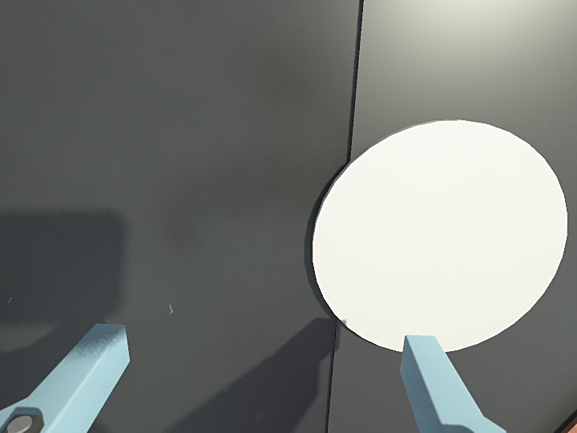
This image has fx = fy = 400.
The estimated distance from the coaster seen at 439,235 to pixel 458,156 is 32 mm.
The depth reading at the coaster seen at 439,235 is 160 mm.
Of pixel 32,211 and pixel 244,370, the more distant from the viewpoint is pixel 244,370.
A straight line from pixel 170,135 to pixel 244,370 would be 114 mm long.
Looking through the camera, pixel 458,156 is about 149 mm away.
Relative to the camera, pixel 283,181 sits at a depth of 159 mm.
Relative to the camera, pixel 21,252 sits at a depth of 170 mm.
